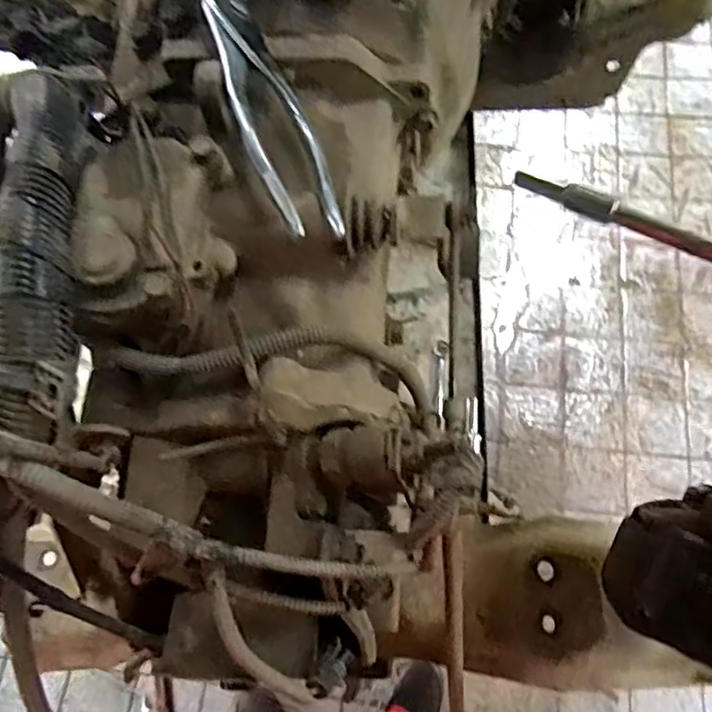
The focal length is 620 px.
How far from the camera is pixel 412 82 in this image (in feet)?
1.273

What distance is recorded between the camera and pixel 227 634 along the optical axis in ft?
0.940

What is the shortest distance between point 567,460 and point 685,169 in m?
0.964

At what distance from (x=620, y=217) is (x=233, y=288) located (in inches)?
10.89

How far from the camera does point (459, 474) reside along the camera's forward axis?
28.1cm

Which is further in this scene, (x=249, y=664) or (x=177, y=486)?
(x=177, y=486)

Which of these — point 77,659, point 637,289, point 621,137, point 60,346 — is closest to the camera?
point 60,346

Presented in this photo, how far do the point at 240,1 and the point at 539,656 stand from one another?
1.615 ft

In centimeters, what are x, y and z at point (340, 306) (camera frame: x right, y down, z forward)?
(-0.8, -2.8, 36.0)

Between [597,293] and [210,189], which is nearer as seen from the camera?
[210,189]

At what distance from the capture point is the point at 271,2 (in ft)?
1.266

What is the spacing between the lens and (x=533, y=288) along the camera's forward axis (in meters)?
1.652

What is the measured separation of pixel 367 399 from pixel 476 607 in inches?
9.06

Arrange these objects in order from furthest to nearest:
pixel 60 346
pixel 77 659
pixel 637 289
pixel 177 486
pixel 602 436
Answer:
pixel 637 289, pixel 602 436, pixel 77 659, pixel 177 486, pixel 60 346

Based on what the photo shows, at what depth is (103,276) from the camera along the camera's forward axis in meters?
0.308

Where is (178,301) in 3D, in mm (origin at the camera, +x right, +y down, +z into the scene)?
(-86, -26, 311)

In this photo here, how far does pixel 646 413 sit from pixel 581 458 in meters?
0.208

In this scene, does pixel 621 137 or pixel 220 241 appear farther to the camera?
pixel 621 137

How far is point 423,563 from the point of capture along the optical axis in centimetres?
31.4

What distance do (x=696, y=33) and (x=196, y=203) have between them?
7.374 feet

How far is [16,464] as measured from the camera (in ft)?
0.811

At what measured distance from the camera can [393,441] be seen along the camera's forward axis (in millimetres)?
299

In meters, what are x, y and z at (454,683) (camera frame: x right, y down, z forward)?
(0.071, 0.237, 0.429)
